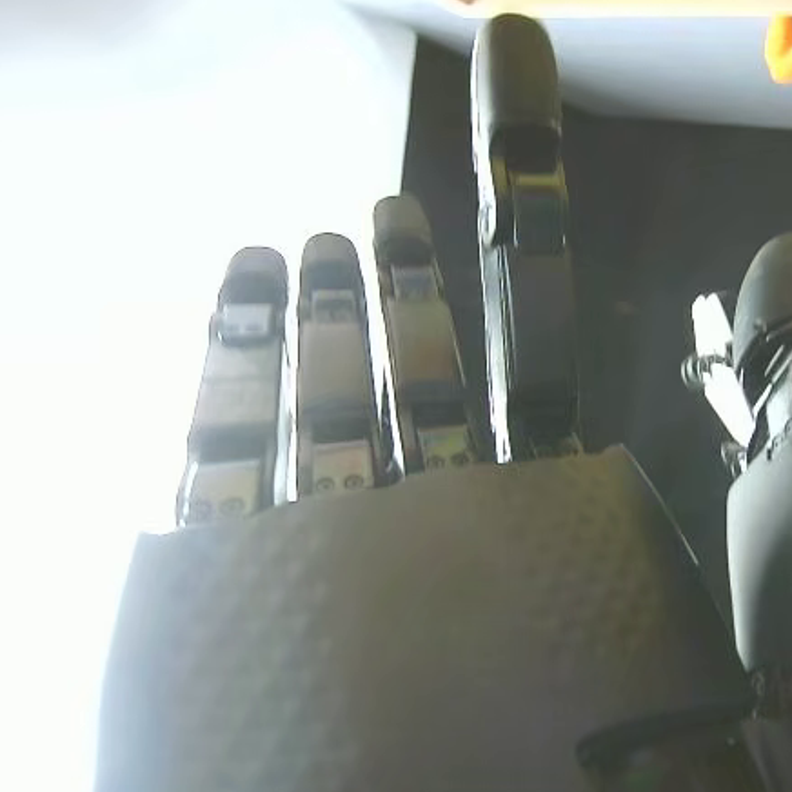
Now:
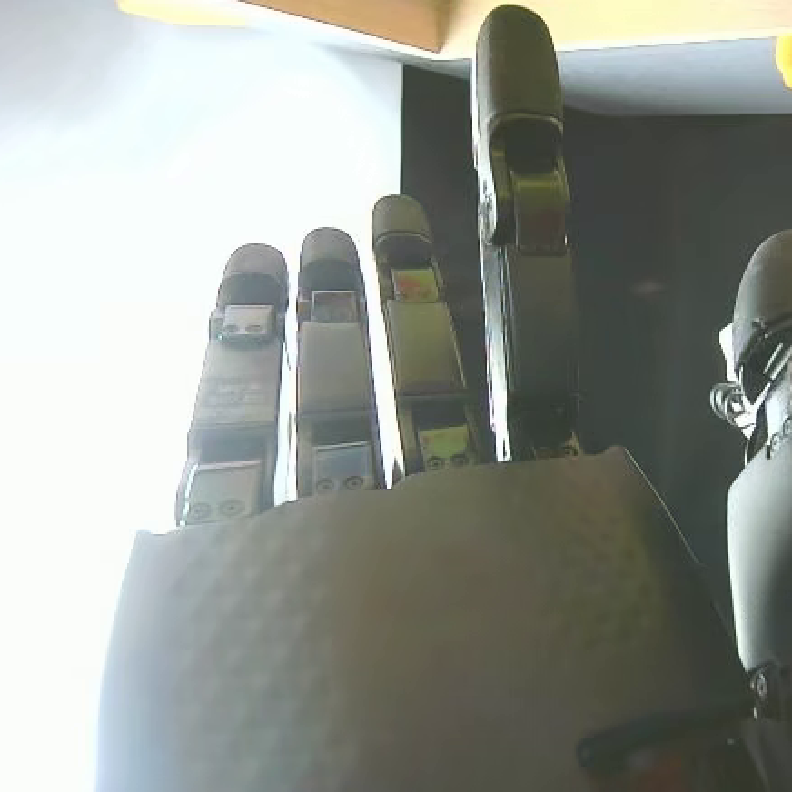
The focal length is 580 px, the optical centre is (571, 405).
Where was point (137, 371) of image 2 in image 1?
[130, 292]
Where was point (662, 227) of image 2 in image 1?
[643, 224]
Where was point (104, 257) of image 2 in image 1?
[112, 174]
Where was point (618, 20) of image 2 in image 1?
out of view
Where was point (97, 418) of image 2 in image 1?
[85, 334]
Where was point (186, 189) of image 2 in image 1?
[198, 121]
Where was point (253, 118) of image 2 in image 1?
[270, 62]
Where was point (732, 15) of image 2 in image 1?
out of view
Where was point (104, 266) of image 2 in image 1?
[111, 183]
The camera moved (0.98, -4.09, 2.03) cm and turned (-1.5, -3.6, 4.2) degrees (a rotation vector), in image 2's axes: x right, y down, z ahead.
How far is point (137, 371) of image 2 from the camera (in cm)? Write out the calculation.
Match in image 1: (130, 292)
Lens distortion: too large to triangulate
Estimated depth: about 35.8 cm
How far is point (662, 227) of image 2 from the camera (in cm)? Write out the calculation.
Match in image 1: (643, 224)
Lens distortion: small
Corrected for the turn = (643, 224) rotated by (1.5, 3.6, -4.2) degrees = (667, 199)
Parallax in y = 199 - 227 = -28 px
Pixels from centre = 199 - 405 = -206 px
Depth = (focal length * move down - pixels from centre * move ahead) / parallax = (580 * (-4.09) - (-206) * 2.03) / (-28) = (-2372.2 - (-418.18)) / (-28) = -1954.02 / (-28) = 69.8 cm
